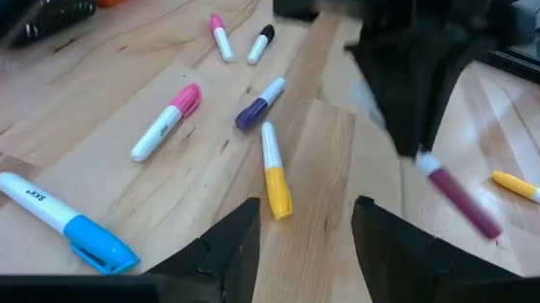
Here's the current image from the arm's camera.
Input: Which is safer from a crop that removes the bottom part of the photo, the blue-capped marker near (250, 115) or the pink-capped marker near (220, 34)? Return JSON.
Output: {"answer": "the pink-capped marker"}
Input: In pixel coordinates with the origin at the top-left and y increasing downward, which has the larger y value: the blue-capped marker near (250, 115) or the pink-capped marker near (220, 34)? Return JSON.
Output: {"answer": "the blue-capped marker"}
